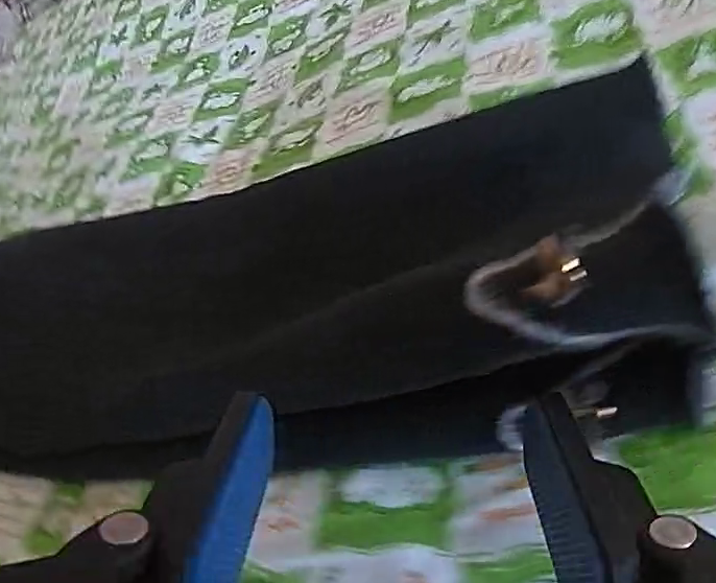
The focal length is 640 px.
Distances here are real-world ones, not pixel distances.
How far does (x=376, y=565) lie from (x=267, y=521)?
0.126 feet

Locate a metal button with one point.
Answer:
(553, 276)

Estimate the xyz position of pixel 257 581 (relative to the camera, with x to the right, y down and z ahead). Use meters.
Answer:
(-0.028, 0.079, 0.162)

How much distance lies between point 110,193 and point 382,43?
0.199 m

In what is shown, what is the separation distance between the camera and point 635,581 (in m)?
0.071

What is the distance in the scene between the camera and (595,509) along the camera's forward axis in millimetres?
81

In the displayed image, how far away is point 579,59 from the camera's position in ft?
0.813

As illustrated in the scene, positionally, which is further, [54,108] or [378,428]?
[54,108]

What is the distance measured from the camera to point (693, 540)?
72 millimetres

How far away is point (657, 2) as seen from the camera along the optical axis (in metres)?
0.239

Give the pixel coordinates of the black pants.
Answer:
(234, 286)

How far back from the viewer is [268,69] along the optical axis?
41.0 cm

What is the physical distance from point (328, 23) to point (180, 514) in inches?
14.94

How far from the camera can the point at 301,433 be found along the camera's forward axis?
18.1 centimetres

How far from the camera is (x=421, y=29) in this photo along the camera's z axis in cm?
33.0

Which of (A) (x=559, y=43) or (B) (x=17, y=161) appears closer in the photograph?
(A) (x=559, y=43)

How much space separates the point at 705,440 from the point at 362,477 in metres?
0.088

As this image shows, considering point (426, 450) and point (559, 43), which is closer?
point (426, 450)

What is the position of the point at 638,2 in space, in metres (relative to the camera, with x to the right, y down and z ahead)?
(0.124, -0.127, 0.245)
